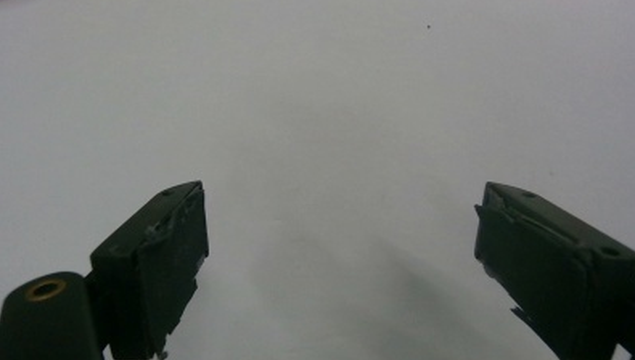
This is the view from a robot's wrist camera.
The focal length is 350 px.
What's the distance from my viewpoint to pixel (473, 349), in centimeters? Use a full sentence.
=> Relative to the camera, pixel (473, 349) sits at a depth of 11.7 centimeters.
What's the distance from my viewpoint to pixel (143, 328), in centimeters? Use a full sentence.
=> Relative to the camera, pixel (143, 328) sits at a depth of 6.3 centimeters.
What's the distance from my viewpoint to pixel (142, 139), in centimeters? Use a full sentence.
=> Relative to the camera, pixel (142, 139) sits at a depth of 15.1 centimeters.
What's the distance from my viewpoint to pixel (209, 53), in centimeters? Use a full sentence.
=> Relative to the camera, pixel (209, 53) sits at a depth of 18.0 centimeters.
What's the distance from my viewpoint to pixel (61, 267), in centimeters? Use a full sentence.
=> Relative to the camera, pixel (61, 267) sits at a depth of 12.2 centimeters.
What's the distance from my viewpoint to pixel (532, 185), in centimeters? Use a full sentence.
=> Relative to the camera, pixel (532, 185) sits at a depth of 15.1 centimeters.
